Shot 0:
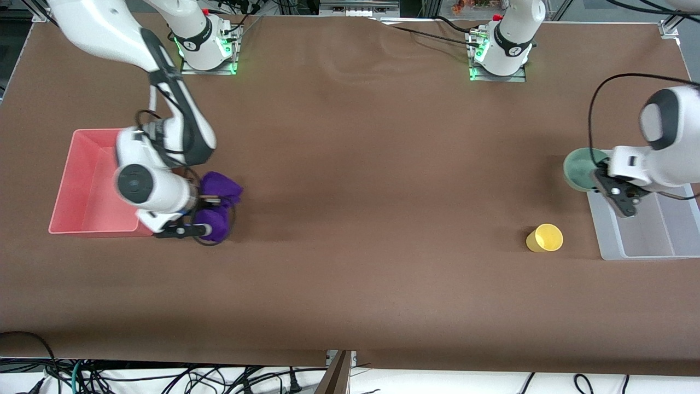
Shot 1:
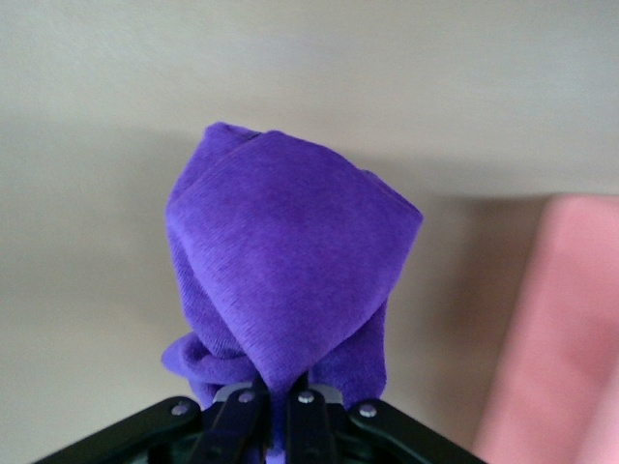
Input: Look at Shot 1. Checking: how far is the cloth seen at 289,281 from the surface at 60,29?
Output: 209 mm
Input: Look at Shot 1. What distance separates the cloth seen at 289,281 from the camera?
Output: 131 mm
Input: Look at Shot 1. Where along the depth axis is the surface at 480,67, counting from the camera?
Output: 231 mm
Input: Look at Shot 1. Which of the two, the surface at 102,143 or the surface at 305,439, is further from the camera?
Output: The surface at 102,143
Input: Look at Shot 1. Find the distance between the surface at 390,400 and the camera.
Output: 317 mm
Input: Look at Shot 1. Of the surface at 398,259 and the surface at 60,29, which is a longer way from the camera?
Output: The surface at 60,29
